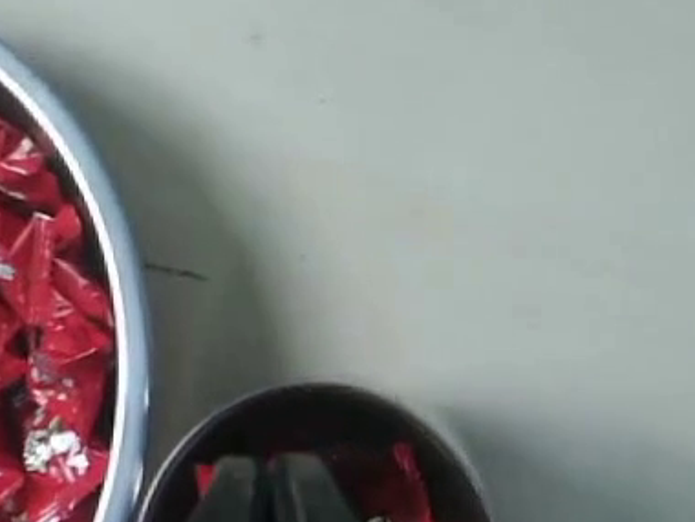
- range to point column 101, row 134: 263 mm
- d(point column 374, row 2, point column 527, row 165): 65 mm
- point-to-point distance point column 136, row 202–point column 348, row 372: 79 mm
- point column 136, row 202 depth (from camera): 257 mm
